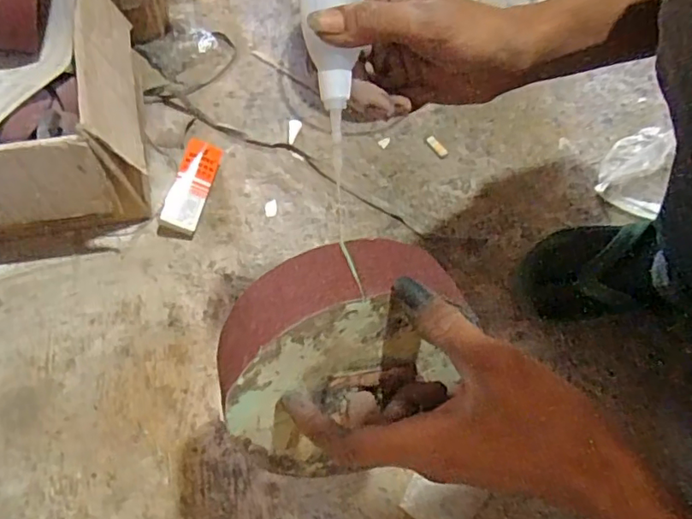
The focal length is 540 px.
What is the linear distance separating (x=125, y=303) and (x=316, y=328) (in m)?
0.387

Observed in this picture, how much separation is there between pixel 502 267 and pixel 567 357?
4.50 inches

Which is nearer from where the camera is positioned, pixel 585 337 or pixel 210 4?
pixel 585 337

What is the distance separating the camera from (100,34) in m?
0.540

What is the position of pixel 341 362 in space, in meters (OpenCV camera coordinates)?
(-0.002, 0.056, 0.292)

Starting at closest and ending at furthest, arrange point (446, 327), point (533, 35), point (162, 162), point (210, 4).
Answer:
point (446, 327) < point (533, 35) < point (162, 162) < point (210, 4)

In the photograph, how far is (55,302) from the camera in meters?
0.588

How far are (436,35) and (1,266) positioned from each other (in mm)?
551

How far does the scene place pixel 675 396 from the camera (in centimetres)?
53.2

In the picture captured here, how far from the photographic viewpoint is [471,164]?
2.129 ft

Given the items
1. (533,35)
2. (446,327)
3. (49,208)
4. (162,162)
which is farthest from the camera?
(162,162)

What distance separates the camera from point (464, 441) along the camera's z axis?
0.250 meters

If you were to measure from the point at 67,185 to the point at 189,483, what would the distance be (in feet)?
1.003

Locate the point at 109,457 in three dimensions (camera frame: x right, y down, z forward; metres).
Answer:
(-0.232, 0.195, 0.532)

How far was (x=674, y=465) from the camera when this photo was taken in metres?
0.516

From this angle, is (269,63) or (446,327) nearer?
(446,327)

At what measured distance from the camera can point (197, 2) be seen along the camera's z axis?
0.743 metres

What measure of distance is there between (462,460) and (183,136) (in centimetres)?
53.3

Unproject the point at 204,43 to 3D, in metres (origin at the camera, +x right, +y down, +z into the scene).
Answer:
(-0.185, -0.283, 0.706)

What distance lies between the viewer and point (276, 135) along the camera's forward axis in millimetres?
671

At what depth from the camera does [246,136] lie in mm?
664

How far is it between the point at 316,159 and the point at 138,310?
265 millimetres
